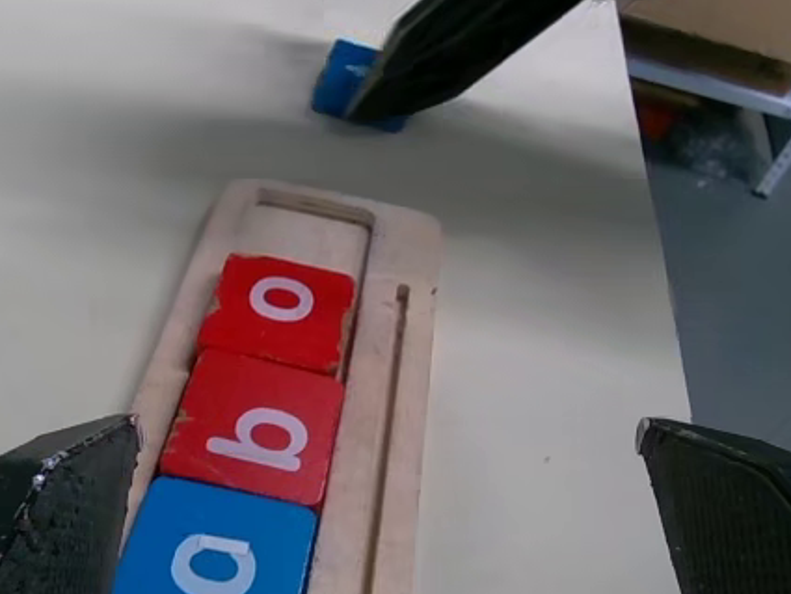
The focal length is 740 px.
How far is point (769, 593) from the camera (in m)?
0.073
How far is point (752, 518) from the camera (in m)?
0.076
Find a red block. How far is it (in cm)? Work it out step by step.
Location: (280, 311)
Opposite edges: (214, 300), (348, 324)
Size in pixels = √((348 − 214)² + (324 − 300)²) = 136 px
Actual size ≈ 2.9 cm
Depth = focal length × actual size ÷ size in pixels = 740 × 2.9 ÷ 136 = 15.8 cm
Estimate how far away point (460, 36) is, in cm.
18.2
